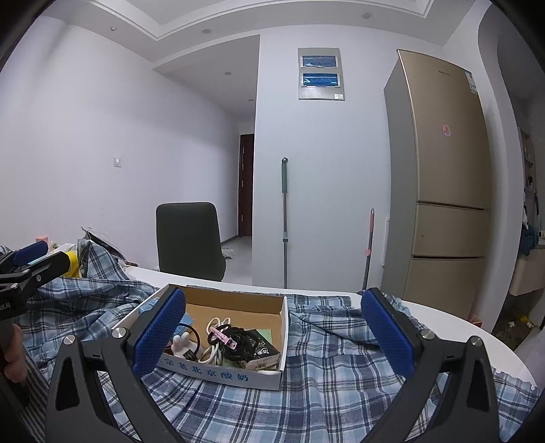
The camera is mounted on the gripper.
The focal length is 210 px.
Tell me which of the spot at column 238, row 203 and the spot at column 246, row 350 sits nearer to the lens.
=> spot at column 246, row 350
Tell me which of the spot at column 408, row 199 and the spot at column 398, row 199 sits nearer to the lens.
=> spot at column 408, row 199
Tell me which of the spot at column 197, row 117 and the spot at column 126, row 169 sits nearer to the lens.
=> spot at column 126, row 169
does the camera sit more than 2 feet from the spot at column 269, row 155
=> Yes
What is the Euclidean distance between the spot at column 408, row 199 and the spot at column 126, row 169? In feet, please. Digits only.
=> 7
